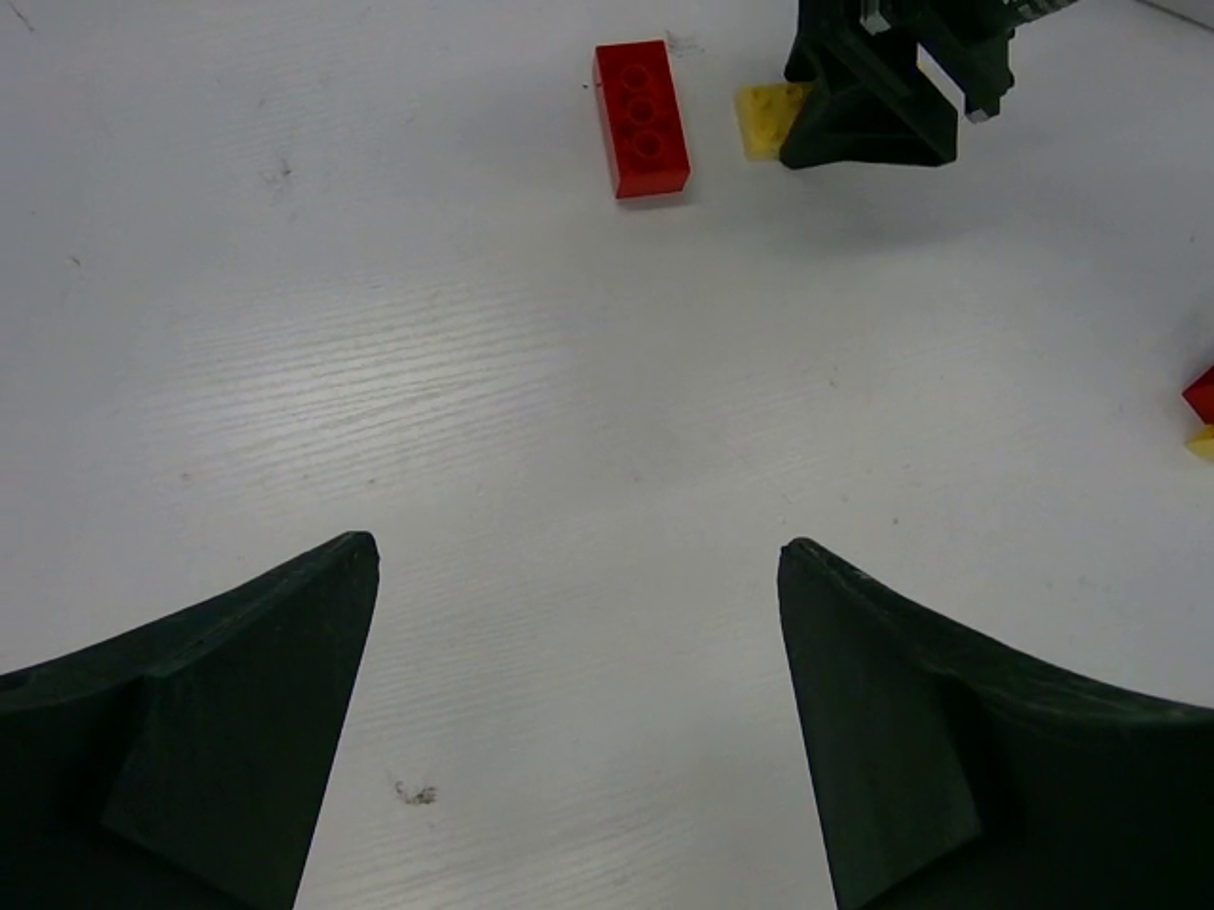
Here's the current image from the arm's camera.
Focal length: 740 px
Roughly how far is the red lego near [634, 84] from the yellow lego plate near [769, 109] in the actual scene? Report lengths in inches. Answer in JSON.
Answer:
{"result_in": 2.5}
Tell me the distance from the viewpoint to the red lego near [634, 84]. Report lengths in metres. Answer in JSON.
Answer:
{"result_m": 0.327}
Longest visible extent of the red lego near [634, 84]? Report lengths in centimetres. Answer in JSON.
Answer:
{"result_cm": 6.7}
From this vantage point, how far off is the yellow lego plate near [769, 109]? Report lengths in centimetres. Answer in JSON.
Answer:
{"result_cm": 34.0}
